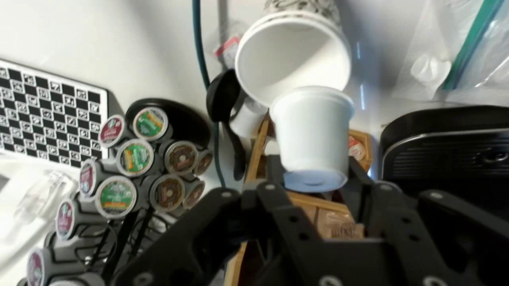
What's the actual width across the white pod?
Approx. 39 mm.

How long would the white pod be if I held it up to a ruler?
Approx. 59 mm.

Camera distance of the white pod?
Approx. 153 mm.

